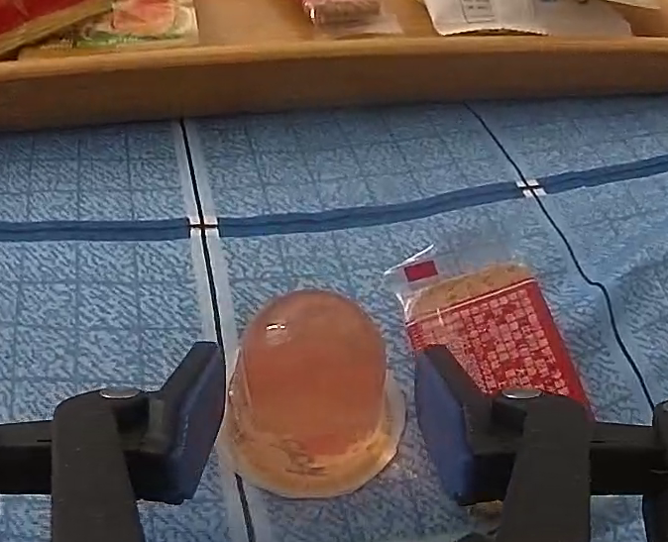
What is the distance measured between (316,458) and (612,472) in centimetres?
6.6

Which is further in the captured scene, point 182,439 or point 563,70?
point 563,70

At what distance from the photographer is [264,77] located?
0.246 metres

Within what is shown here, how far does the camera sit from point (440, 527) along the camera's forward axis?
159mm

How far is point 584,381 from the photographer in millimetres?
186

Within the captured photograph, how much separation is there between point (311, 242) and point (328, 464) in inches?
3.38

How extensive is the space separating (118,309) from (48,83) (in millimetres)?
88

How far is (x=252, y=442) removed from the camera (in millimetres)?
146

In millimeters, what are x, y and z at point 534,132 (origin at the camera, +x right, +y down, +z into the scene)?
(75, -51, 266)

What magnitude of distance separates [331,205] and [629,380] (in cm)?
10.4

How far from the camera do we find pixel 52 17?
24.5 centimetres

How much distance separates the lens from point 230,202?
226mm

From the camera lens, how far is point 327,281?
20.7 cm

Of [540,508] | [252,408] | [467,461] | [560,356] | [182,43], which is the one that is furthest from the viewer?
[182,43]

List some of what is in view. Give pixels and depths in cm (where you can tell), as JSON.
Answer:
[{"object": "red rectangular wrapped biscuit", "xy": [486, 338], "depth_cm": 18.8}, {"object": "clear dome-shaped orange jelly cup", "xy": [313, 394]}]

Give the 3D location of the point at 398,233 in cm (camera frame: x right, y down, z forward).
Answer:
(1.9, -1.1, 22.3)

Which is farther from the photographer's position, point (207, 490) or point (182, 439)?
point (207, 490)

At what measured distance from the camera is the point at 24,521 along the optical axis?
5.59 inches
